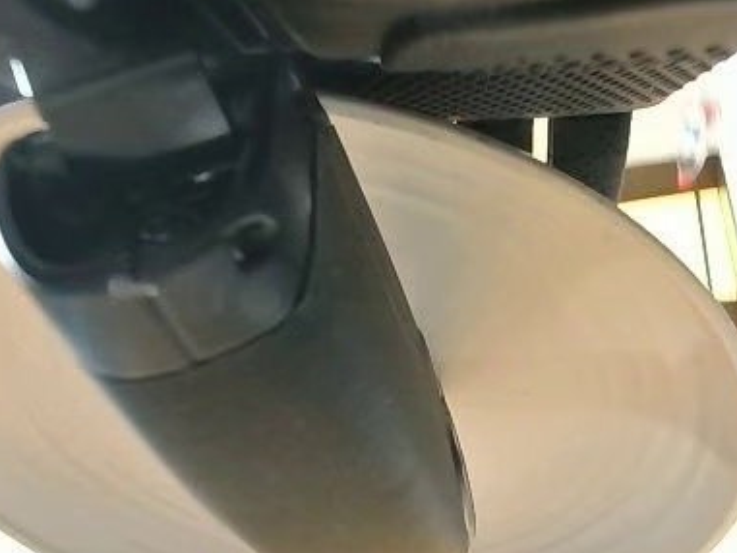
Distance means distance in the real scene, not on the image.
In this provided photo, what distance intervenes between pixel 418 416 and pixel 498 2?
0.152 feet

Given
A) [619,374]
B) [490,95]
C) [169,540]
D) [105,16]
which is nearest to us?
[105,16]

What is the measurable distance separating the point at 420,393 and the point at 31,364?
0.377 feet

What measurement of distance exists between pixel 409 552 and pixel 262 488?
0.090 feet

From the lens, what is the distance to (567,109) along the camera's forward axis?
0.08 m

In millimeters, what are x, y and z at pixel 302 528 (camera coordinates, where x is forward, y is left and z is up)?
(74, 9, -33)

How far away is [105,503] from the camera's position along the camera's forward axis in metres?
0.17

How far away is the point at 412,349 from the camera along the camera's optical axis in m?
0.07

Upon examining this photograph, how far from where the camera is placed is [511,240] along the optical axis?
0.09m

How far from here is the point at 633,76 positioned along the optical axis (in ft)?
0.21

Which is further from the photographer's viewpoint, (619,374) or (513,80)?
(619,374)

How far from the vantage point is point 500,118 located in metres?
0.08

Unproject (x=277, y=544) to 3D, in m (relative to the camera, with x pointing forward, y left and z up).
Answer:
(0.076, 0.012, -0.036)

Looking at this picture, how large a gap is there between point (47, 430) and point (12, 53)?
135 mm

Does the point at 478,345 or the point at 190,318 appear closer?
the point at 190,318

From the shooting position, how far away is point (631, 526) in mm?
137

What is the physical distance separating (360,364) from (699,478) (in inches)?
3.85

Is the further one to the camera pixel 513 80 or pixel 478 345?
pixel 478 345

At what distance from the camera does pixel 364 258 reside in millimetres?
63

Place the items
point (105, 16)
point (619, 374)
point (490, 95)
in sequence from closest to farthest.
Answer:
point (105, 16), point (490, 95), point (619, 374)

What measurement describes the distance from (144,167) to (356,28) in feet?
0.07

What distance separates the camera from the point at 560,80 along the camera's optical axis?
0.07 m

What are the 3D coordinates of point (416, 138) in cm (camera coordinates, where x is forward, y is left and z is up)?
(8.1, -0.7, 1.8)
